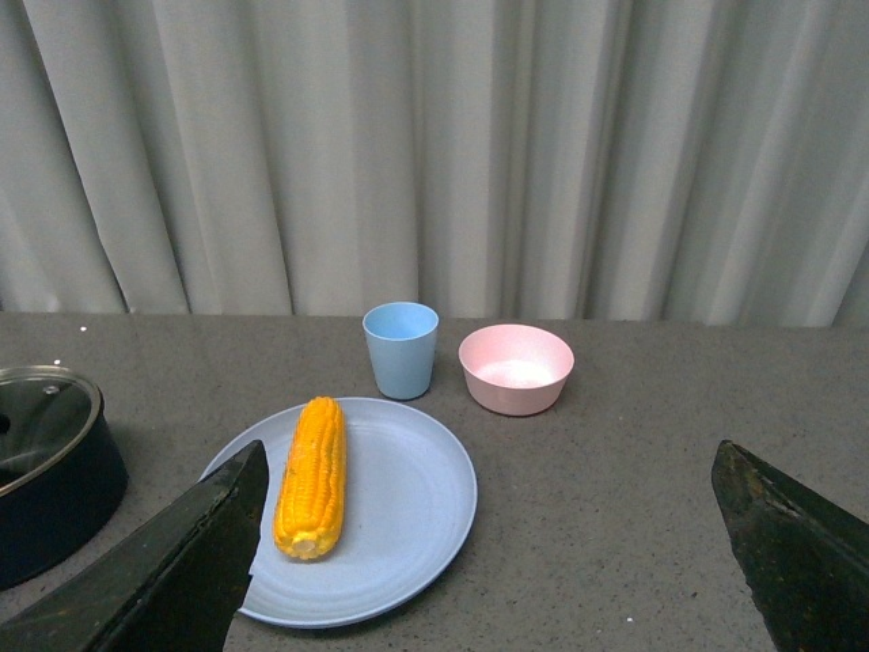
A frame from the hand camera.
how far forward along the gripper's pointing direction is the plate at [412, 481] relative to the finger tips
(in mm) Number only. 261
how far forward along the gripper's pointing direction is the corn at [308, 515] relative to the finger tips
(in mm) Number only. 187
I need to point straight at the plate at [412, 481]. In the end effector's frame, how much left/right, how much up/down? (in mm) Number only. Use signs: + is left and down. (29, 273)
